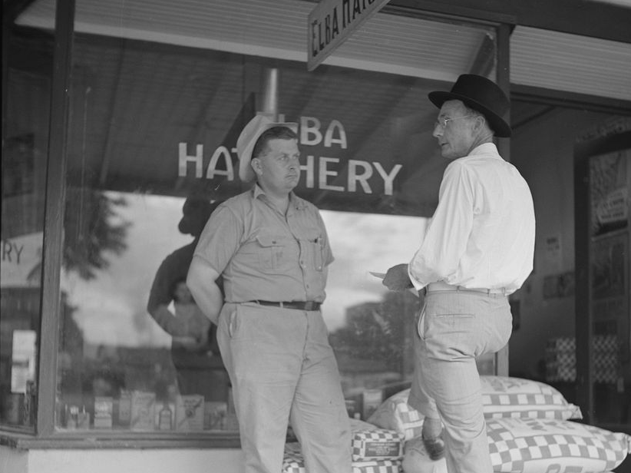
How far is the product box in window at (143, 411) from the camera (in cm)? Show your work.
Edge pixels: (143, 391), (143, 431)
Real span ≈ 18.9 cm
Span in pixels = 431 - 391 = 40 px
Focal length ≈ 930 px
Distance from the camera = focal length × real span / span in pixels = 930 × 18.9 / 40 = 439.4 cm
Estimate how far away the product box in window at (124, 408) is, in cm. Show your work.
Edge pixels: (124, 388), (123, 428)
Real span ≈ 18.2 cm
Span in pixels = √((124 - 123)² + (428 - 388)²) = 40 px
Distance from the camera = focal length × real span / span in pixels = 930 × 18.2 / 40 = 423.1 cm
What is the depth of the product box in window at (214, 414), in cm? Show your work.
Edge pixels: (216, 401), (216, 431)
Real span ≈ 14.4 cm
Span in pixels = 431 - 401 = 30 px
Distance from the camera = focal length × real span / span in pixels = 930 × 14.4 / 30 = 446.4 cm
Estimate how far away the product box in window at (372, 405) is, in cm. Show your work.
Edge pixels: (367, 388), (367, 419)
Real span ≈ 15.9 cm
Span in pixels = 419 - 388 = 31 px
Distance from the camera = focal length × real span / span in pixels = 930 × 15.9 / 31 = 477.0 cm
